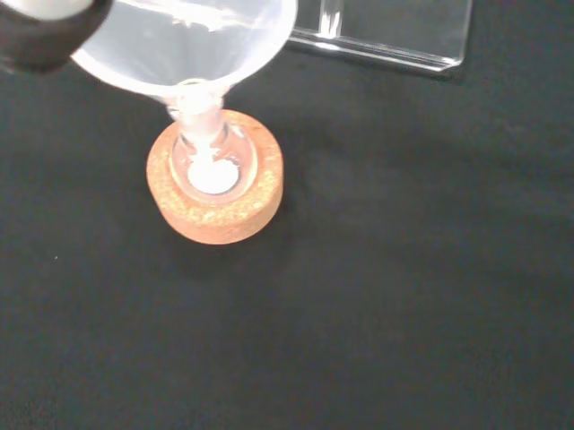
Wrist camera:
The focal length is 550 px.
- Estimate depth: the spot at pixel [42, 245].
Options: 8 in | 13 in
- 13 in
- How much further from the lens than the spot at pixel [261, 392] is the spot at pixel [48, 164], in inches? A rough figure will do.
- 2 in
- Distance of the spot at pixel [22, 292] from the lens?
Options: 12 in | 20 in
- 12 in
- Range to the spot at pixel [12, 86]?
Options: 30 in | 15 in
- 15 in
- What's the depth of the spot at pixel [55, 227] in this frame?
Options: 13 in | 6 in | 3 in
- 13 in
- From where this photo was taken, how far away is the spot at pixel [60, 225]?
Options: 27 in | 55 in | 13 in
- 13 in
